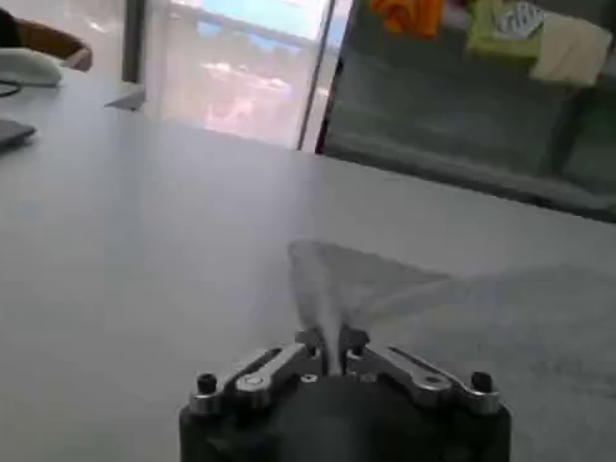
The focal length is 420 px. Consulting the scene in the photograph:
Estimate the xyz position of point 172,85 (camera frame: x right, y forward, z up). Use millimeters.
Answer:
(-538, 1641, 575)

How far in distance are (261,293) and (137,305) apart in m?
0.074

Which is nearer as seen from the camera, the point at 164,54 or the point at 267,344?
the point at 267,344

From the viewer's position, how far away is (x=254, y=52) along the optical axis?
1.581 metres

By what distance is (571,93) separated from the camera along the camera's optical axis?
147.4 cm

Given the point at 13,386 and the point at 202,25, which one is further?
the point at 202,25

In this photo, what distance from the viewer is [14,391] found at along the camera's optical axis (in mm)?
158

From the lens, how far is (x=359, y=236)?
1.233ft

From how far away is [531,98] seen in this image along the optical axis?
1481 mm

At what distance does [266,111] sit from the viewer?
5.464 ft

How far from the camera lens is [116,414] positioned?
0.160 m

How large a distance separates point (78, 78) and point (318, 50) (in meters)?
1.052

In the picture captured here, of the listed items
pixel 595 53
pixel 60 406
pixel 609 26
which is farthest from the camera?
pixel 609 26

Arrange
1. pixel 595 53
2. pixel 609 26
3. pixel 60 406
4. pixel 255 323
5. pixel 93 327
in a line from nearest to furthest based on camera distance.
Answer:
pixel 60 406 → pixel 93 327 → pixel 255 323 → pixel 595 53 → pixel 609 26

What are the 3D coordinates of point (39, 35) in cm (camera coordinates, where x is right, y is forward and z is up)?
(-92.4, 141.4, 67.1)

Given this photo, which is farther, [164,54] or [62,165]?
[164,54]

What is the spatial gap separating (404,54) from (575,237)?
104.8 centimetres

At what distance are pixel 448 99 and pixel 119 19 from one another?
49.53 inches

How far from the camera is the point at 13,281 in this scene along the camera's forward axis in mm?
213

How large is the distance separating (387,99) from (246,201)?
47.88 inches

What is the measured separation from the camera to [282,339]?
0.225 m

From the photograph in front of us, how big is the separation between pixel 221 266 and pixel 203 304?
0.142ft

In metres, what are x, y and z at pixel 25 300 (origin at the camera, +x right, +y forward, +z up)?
(-0.140, 0.203, -0.035)
